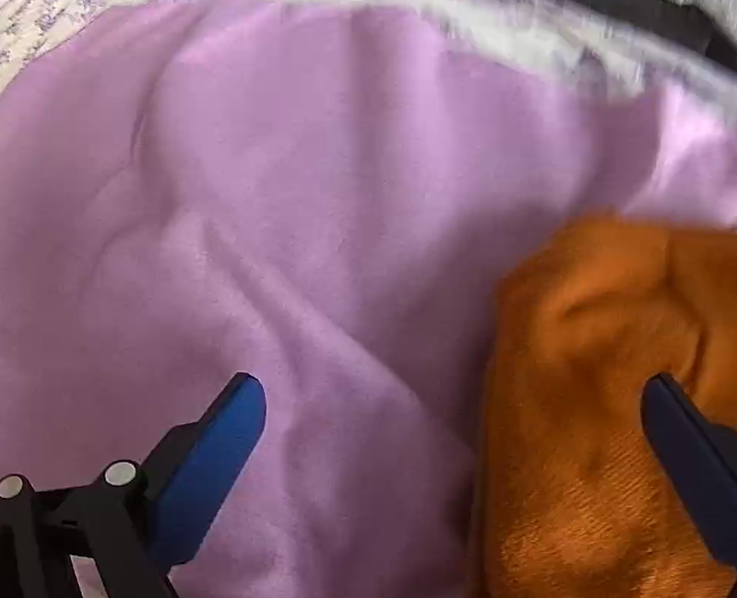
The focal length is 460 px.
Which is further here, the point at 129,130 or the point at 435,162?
the point at 129,130

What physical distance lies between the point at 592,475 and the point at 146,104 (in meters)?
0.250

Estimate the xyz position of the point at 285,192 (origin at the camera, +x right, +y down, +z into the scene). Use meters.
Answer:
(-0.033, -0.040, 0.170)

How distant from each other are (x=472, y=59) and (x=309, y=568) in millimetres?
230

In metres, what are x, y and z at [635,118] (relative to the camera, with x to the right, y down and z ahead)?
(0.124, -0.085, 0.177)

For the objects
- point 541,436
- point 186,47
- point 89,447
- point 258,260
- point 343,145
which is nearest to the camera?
point 541,436

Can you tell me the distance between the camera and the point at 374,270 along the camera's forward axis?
15.4cm

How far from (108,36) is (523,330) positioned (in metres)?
0.358

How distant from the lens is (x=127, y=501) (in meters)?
0.068

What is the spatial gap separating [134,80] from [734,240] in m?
0.310

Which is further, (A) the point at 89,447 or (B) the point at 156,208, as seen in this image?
(B) the point at 156,208

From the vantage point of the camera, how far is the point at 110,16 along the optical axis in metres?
0.294

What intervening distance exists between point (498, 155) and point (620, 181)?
5.5cm

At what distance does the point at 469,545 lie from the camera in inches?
4.26

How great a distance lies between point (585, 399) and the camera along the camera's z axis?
0.347ft

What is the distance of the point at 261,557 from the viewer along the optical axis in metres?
0.109

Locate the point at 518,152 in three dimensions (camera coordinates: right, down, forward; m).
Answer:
(0.064, -0.063, 0.181)

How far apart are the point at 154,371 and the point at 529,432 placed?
0.115 m

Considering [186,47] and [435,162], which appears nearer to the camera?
[435,162]

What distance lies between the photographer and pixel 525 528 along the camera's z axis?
0.304 feet

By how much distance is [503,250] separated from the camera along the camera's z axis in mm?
159

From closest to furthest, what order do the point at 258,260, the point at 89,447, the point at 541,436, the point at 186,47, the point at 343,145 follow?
1. the point at 541,436
2. the point at 89,447
3. the point at 258,260
4. the point at 343,145
5. the point at 186,47

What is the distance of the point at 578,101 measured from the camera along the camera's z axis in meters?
0.196
